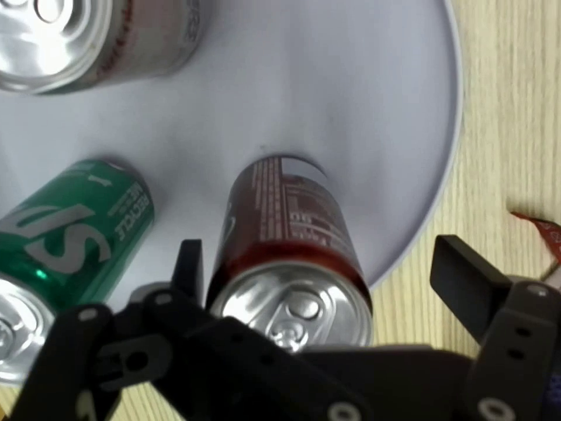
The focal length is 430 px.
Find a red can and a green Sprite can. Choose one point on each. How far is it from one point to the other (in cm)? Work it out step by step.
Red can: pixel (287, 284), depth ≈ 13.7 cm
Green Sprite can: pixel (42, 265), depth ≈ 15.3 cm
Offset in the image plane ≈ 8.6 cm
Depth offset = 15.3 - 13.7 = 1.6 cm
Total distance = √(offset in the image plane² + depth offset²) = √(8.6² + 1.6²) = 8.7 cm
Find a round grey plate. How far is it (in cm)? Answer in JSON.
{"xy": [320, 80], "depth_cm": 20.5}
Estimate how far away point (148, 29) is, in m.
0.13
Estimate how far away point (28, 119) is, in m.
0.23
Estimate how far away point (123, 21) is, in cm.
11.4
